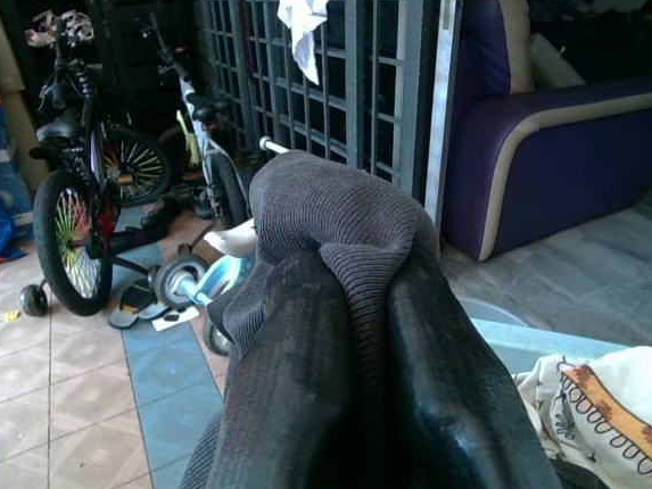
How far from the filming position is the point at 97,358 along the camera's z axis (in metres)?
1.266

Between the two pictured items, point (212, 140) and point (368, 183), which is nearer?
point (368, 183)

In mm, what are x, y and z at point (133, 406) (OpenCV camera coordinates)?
(-464, 390, 1128)

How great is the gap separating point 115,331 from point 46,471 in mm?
423

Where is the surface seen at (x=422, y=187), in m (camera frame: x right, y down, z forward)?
(0.267, -0.160, 1.293)

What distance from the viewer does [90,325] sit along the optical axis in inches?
54.36

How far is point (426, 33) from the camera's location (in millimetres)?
1081

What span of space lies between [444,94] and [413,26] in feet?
0.610

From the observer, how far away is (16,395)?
1.175 metres

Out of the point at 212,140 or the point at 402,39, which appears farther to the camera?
the point at 212,140

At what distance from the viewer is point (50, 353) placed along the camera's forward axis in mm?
1291

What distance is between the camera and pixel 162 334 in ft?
4.371

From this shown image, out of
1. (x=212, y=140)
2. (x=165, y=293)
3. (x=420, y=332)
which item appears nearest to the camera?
(x=420, y=332)

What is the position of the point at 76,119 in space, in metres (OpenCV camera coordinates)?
(-0.780, -0.390, 1.443)

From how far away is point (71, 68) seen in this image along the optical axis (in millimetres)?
1526

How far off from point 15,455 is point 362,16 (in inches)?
50.37

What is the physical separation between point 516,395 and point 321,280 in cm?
3.1

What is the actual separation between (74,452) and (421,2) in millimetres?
1259

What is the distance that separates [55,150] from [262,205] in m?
1.513

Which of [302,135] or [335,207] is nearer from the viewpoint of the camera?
[335,207]

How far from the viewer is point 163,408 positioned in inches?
44.01

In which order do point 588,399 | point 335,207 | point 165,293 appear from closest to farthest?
point 335,207 < point 588,399 < point 165,293

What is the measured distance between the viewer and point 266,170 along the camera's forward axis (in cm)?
10.7
